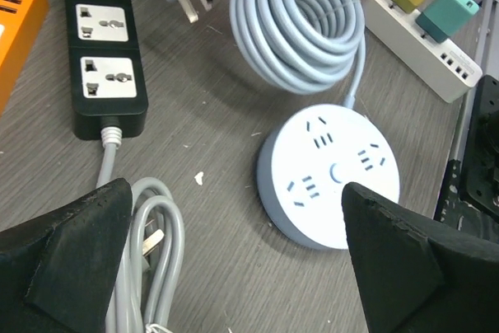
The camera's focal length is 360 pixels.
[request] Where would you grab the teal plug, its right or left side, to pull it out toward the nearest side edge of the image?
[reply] Right
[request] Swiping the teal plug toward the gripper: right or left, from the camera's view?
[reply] Left
